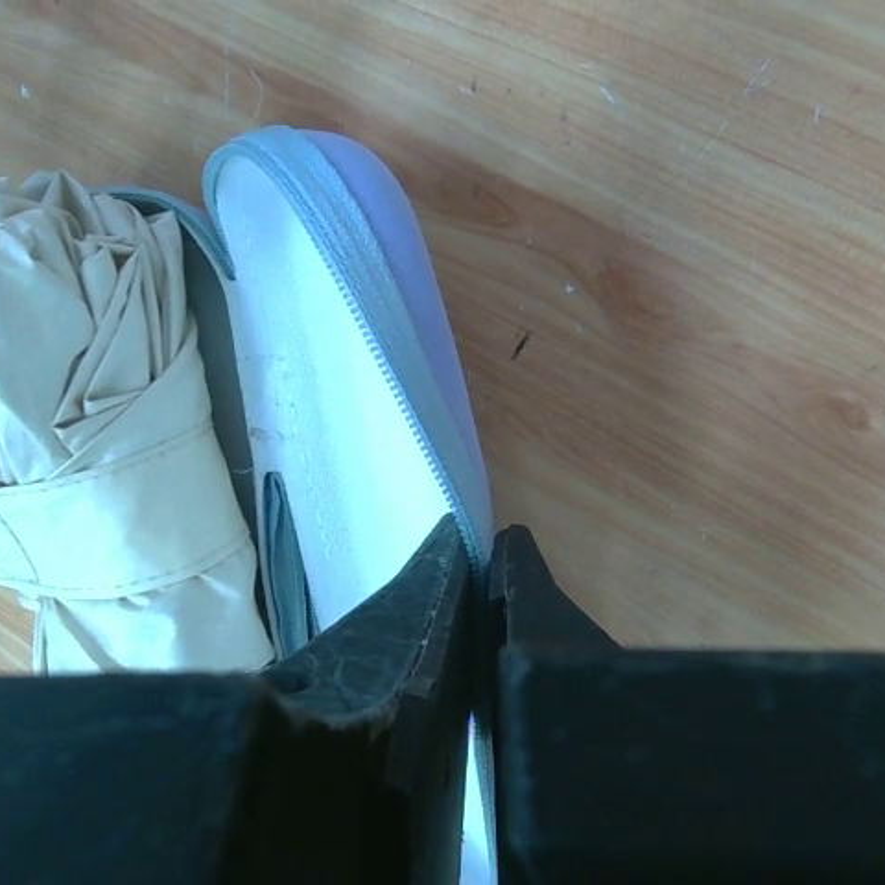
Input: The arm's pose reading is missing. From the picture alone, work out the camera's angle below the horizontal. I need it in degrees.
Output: 61°
